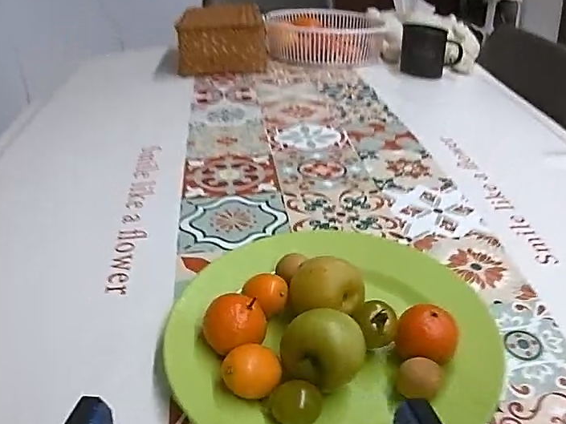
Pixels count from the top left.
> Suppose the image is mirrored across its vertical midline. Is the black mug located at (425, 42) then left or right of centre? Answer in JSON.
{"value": "left"}
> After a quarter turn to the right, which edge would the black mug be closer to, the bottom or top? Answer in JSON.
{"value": "bottom"}
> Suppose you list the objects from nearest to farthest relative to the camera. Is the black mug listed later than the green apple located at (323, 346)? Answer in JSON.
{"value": "yes"}
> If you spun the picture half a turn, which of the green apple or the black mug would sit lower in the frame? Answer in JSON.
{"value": "the black mug"}
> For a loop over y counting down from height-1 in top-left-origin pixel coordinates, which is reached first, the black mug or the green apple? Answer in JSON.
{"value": "the green apple"}
